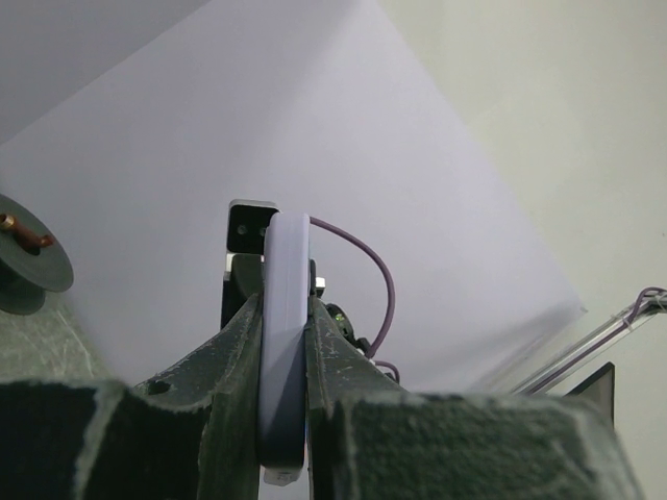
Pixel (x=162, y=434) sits 4.5 centimetres from the camera.
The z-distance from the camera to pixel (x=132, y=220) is 89.6 centimetres.
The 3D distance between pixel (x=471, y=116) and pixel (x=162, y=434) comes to 105.7 centimetres.
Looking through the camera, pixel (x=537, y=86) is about 102.7 centimetres away.
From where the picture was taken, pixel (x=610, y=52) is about 105.0 centimetres away.
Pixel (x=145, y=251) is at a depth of 89.2 centimetres.
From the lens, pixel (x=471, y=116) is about 100.4 centimetres away.
